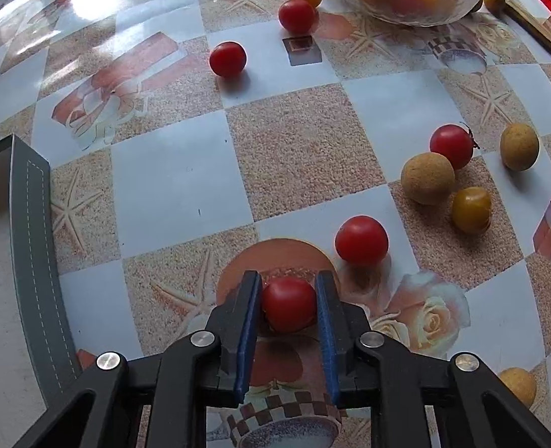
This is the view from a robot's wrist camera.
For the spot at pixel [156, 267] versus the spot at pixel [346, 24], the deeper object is the spot at pixel [346, 24].
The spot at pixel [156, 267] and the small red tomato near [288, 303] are 63mm apart.
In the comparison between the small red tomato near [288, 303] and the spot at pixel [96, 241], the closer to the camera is the small red tomato near [288, 303].
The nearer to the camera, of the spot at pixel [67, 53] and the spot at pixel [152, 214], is the spot at pixel [152, 214].
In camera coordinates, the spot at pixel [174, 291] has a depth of 131mm.
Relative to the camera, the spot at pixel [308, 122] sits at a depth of 151mm.
